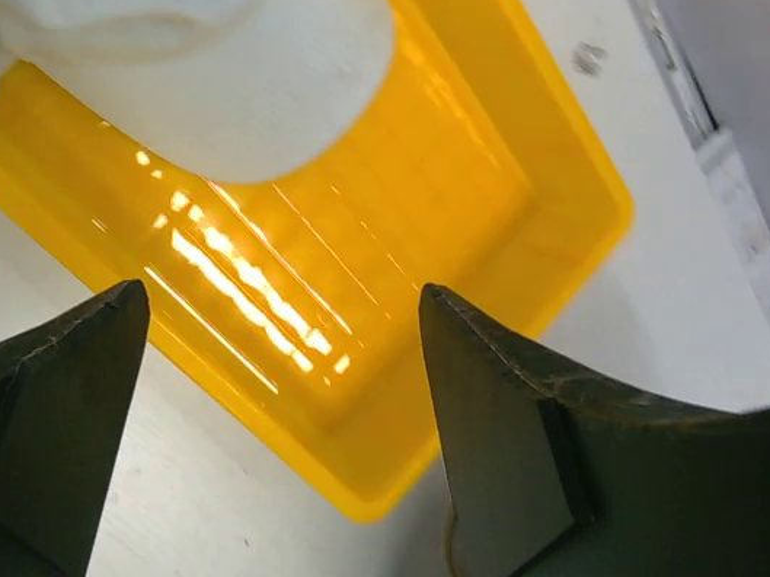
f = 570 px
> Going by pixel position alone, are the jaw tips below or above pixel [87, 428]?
Above
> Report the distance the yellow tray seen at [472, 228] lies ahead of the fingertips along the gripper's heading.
15.7 cm
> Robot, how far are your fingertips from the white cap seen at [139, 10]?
14.3 cm
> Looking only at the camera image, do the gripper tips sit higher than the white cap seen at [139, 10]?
No
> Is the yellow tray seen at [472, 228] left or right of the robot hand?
Right
